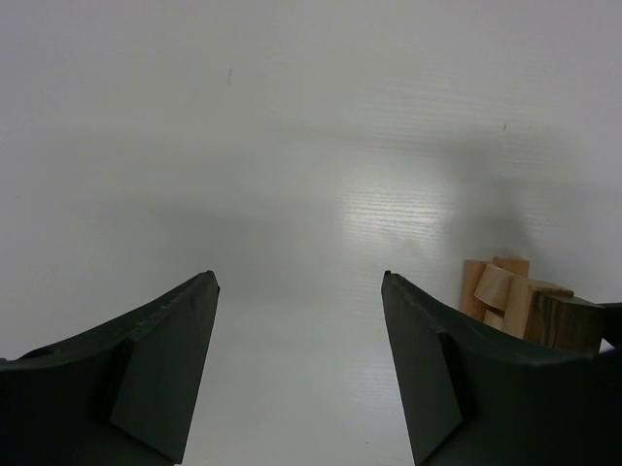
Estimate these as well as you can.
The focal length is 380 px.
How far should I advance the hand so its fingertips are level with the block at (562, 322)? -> In the gripper's forward direction, the gap from the tips to the block at (562, 322) measures 2.6 centimeters.
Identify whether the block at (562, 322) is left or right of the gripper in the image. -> The lateral correction needed for the block at (562, 322) is to the right.
